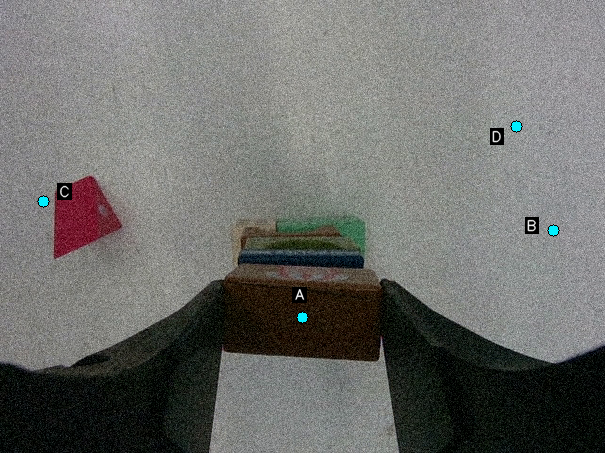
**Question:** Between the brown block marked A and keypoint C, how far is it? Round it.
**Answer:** 23 cm.

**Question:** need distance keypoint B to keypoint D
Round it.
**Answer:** 9 cm.

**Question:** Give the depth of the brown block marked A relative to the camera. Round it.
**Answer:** 13 cm.

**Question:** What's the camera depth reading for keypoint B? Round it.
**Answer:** 29 cm.

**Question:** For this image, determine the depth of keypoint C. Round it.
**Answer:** 26 cm.

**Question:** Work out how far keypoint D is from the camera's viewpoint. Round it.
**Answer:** 27 cm.

